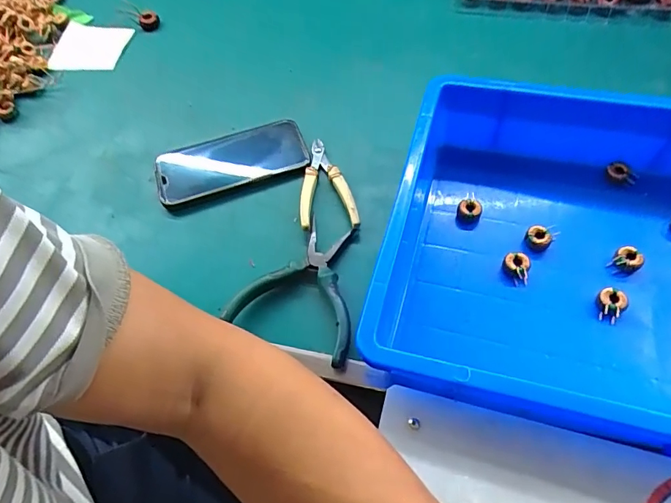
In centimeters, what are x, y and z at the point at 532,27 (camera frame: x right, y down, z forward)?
(27.2, -31.0, 63.6)

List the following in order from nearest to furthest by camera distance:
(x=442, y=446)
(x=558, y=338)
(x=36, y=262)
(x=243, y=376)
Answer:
(x=36, y=262) < (x=243, y=376) < (x=442, y=446) < (x=558, y=338)

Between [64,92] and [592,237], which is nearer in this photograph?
[592,237]

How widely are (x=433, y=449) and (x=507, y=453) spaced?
4.7cm

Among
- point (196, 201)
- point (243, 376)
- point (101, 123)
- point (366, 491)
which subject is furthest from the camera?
point (101, 123)

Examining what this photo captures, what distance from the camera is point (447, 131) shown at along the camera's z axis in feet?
1.558

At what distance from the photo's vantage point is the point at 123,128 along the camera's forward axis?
54.5 centimetres

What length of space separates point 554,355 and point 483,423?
0.100m

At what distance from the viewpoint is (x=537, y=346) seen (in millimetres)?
373

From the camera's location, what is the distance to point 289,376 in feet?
0.922

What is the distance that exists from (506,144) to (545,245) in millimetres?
115

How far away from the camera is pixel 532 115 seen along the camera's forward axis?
17.17 inches

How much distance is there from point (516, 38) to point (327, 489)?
2.149 ft

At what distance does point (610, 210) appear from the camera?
43.1cm

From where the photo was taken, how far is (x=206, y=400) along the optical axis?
26.8 centimetres

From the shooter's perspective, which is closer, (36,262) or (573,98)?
(36,262)

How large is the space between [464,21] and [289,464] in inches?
24.32

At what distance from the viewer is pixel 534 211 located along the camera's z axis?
431 millimetres

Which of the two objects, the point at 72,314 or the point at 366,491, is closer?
the point at 72,314

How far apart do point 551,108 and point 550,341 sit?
8.43 inches

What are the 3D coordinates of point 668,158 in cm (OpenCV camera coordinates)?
(30.7, -8.5, 42.3)

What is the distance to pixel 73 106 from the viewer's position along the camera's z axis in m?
0.580

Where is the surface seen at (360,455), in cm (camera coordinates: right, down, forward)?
(1.4, 11.6, 26.1)
